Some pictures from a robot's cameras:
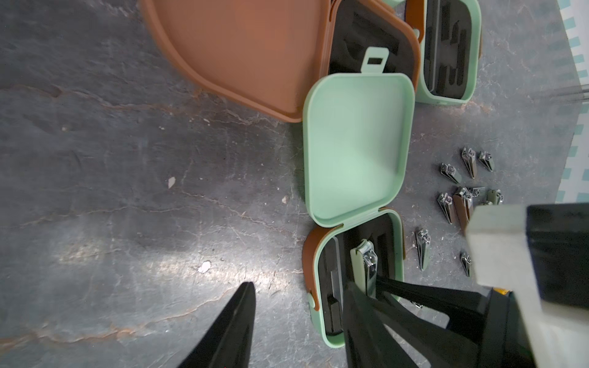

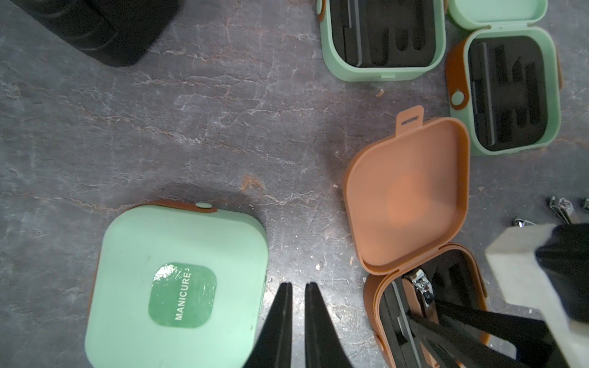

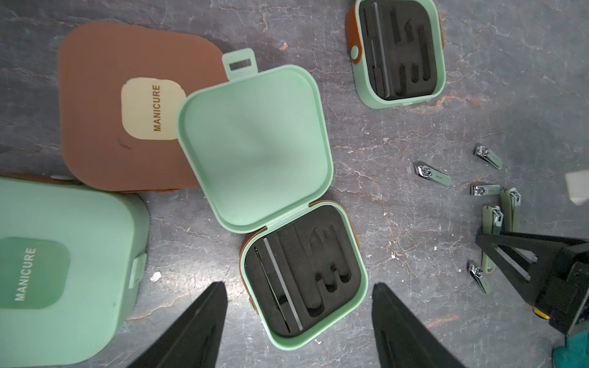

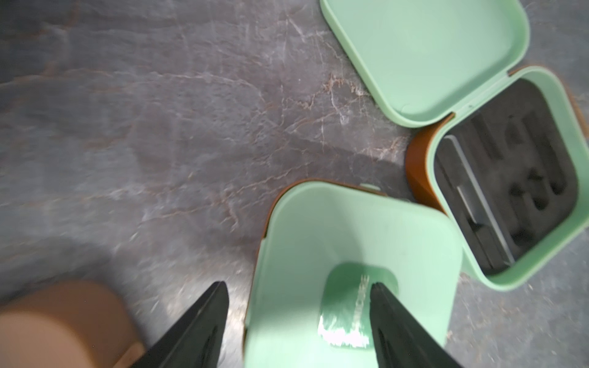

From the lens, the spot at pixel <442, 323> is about 0.111 m away.
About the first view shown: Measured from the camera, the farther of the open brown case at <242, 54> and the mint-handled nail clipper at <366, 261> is the mint-handled nail clipper.
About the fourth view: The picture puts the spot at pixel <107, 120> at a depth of 0.108 m.
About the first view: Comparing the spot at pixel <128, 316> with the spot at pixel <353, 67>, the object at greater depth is the spot at pixel <353, 67>.
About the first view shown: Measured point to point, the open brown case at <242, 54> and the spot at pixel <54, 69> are 0.091 m apart.
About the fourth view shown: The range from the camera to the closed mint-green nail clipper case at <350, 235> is 0.101 m.
